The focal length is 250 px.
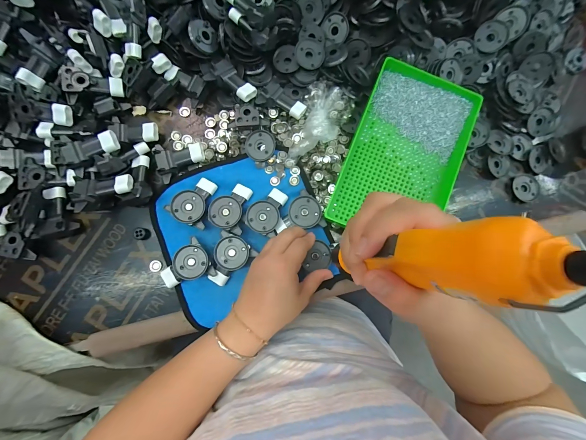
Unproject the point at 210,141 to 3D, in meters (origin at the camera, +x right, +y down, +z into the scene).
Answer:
(-0.120, -0.113, 0.366)

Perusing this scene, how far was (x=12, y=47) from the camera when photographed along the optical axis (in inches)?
13.14

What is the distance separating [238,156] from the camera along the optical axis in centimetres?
36.6

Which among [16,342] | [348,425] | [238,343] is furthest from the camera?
[16,342]

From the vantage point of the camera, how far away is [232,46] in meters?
0.34

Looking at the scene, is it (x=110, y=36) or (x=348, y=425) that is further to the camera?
(x=110, y=36)

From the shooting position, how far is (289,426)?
216mm

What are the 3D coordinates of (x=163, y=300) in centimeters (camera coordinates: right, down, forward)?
(-17.3, 10.8, 33.9)

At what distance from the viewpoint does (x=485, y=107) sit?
14.95 inches

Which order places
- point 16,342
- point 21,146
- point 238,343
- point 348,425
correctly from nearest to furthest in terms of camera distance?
1. point 348,425
2. point 238,343
3. point 16,342
4. point 21,146

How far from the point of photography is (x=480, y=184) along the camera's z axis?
386 mm

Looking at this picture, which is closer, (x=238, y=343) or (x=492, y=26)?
(x=238, y=343)

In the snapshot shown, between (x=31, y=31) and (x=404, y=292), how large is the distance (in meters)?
0.52

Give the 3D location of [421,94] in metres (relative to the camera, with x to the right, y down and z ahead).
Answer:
(0.183, -0.178, 0.361)

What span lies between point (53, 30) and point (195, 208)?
29.7 cm

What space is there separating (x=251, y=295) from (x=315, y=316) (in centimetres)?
12.1

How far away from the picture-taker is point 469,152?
38.5cm

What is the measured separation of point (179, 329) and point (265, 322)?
0.438 ft

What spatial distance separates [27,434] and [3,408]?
0.32 m

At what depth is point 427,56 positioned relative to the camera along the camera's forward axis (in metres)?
0.36

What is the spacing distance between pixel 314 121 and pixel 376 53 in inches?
6.11

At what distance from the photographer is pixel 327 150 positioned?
1.224ft

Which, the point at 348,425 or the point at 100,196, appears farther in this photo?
the point at 100,196
